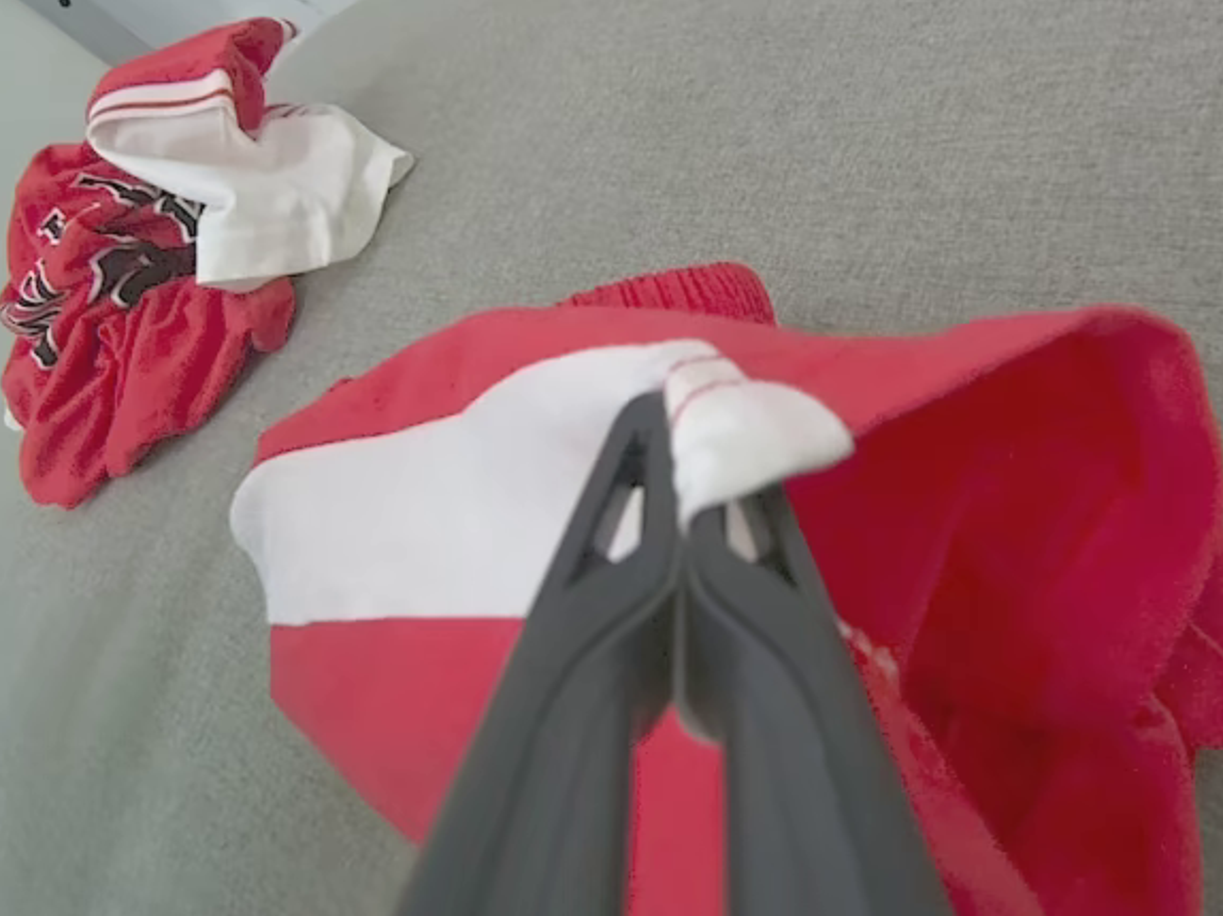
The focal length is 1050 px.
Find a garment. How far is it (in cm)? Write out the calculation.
Location: (284, 169)
Edge pixels: (168, 47), (338, 260)
Size in the image = sqrt((338 - 168)**2 + (260 - 47)**2) = 273 px
True size ~ 10.5 cm
Distance from the camera = focal length * true size / size in the image = 1050 * 10.5 / 273 = 40.4 cm
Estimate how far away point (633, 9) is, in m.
0.435
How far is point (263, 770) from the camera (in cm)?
30.2
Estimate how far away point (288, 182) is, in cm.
41.7
